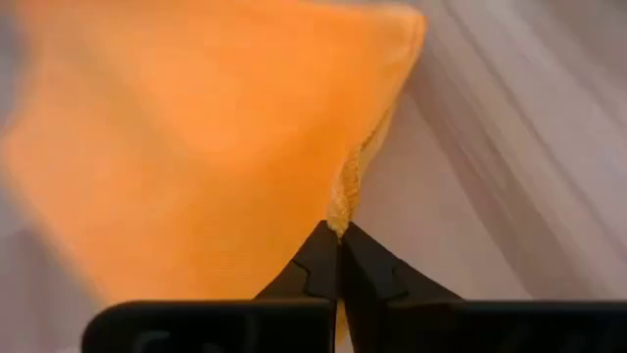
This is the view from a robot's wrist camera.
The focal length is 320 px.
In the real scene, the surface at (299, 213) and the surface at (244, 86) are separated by 8.7 cm, point to point.
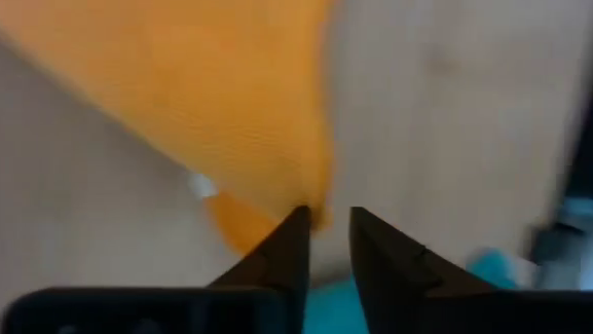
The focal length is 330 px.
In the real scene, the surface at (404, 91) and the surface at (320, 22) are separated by 5.5 cm, point to point.
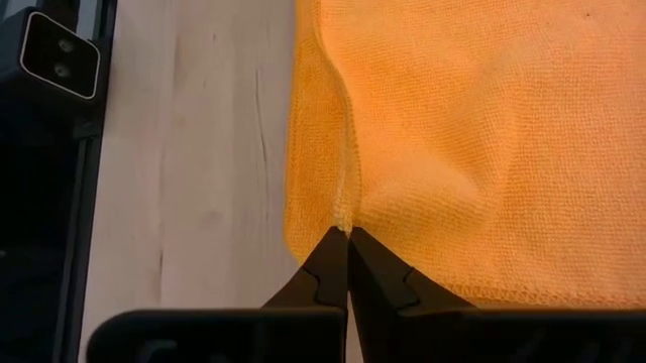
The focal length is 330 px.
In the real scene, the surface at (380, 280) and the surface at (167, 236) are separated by 15.7 cm, point to point.
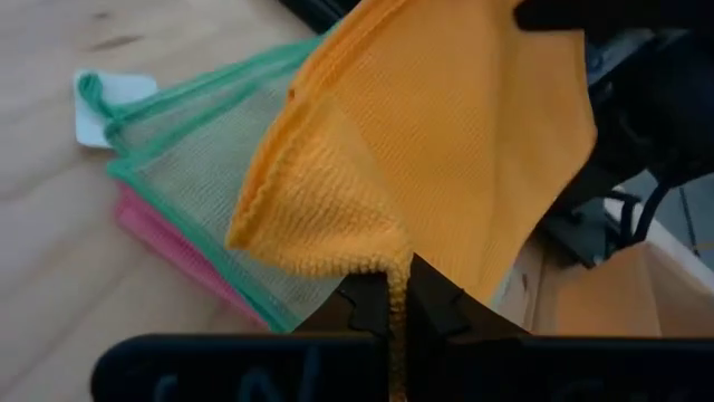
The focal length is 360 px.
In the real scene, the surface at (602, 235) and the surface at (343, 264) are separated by 30.9 cm, point to point.
